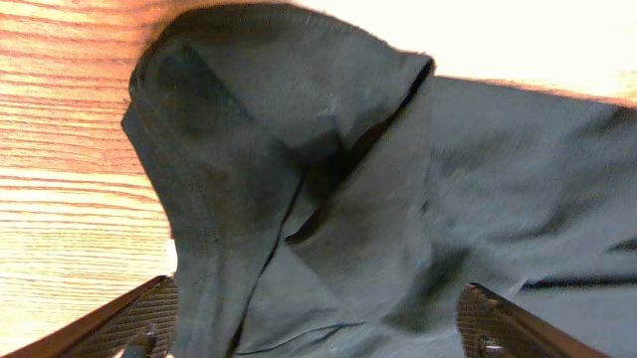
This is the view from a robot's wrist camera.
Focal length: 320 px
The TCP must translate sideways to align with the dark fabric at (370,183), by 1in right.
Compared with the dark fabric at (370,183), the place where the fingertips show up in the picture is lower.
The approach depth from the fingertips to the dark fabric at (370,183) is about 3in.
